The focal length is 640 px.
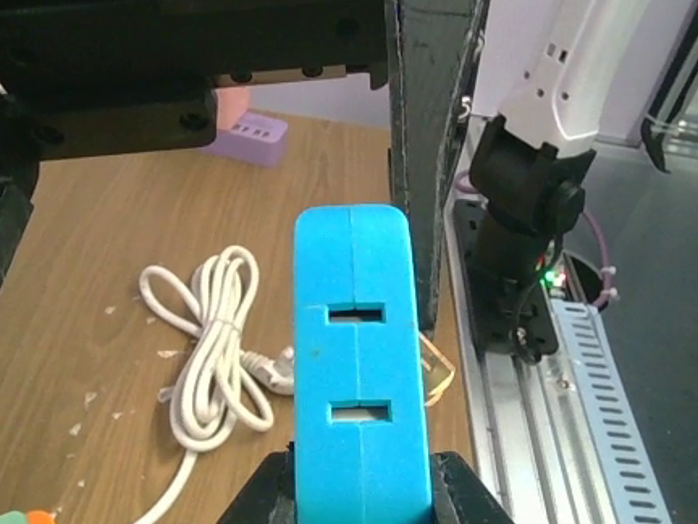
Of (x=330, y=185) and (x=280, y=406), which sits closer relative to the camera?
(x=280, y=406)

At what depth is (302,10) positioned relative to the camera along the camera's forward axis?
0.147 metres

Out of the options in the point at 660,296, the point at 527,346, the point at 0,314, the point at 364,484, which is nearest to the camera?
the point at 364,484

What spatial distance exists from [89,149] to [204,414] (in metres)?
0.239

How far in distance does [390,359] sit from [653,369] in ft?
1.663

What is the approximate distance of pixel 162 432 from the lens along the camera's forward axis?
0.406m

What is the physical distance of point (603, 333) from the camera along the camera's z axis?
539mm

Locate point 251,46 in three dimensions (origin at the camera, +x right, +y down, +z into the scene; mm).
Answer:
(-24, -53, 157)

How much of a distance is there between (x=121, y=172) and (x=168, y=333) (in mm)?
216

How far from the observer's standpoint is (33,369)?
1.403ft

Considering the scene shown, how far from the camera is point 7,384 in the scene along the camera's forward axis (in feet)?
1.365

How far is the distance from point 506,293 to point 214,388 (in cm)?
26.5

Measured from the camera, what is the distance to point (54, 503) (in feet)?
1.184

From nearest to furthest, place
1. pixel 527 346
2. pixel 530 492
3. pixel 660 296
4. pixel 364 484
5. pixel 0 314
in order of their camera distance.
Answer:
pixel 364 484 → pixel 530 492 → pixel 0 314 → pixel 527 346 → pixel 660 296

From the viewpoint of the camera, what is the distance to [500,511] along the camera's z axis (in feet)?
0.247

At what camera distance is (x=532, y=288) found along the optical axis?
55.0 cm

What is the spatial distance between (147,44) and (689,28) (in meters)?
0.774

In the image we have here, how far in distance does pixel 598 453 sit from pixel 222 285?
11.73 inches

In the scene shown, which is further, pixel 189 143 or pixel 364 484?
pixel 189 143

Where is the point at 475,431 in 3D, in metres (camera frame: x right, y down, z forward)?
(0.089, 0.119, 0.443)

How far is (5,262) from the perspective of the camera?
0.152 m

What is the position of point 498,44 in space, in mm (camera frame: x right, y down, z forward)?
(180, -261, 758)

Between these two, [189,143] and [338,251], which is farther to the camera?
[189,143]
